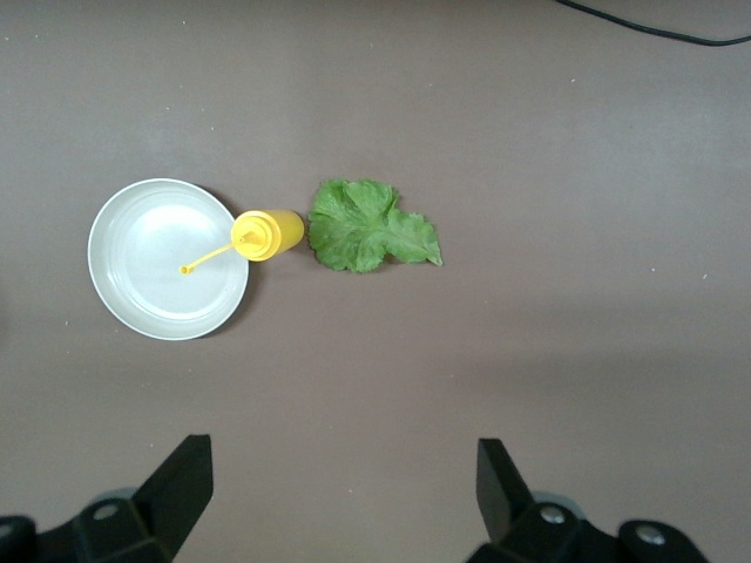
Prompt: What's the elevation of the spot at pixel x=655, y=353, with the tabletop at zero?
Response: 0.0 inches

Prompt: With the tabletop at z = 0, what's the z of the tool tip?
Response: 16.2 inches

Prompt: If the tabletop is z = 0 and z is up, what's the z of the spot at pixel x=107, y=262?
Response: 0.6 inches

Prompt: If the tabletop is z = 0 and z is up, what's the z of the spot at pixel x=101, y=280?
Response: 0.9 inches

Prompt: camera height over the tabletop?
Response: 22.2 inches

